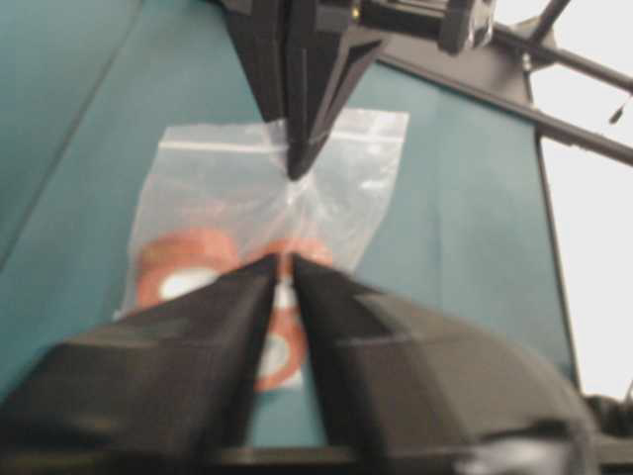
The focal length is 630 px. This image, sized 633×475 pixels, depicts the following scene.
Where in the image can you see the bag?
(213, 203)

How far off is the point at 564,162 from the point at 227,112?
41.3cm

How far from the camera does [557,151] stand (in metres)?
0.757

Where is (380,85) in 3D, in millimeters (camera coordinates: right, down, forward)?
(84, -165, 703)

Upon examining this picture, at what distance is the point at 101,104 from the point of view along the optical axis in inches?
21.42

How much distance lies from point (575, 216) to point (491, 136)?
0.128m

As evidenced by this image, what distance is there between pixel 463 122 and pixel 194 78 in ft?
1.010

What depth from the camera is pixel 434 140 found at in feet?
2.217

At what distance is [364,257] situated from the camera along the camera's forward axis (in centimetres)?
53.3

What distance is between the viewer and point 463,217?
612 millimetres

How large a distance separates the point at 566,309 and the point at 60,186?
0.451 meters

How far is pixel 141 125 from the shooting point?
0.543 m

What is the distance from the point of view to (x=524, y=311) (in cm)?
56.2

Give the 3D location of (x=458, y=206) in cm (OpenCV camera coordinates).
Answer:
(15.1, -2.6, 61.9)

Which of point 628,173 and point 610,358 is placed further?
point 628,173

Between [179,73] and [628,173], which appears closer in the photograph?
[179,73]

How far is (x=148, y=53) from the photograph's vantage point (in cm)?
60.8
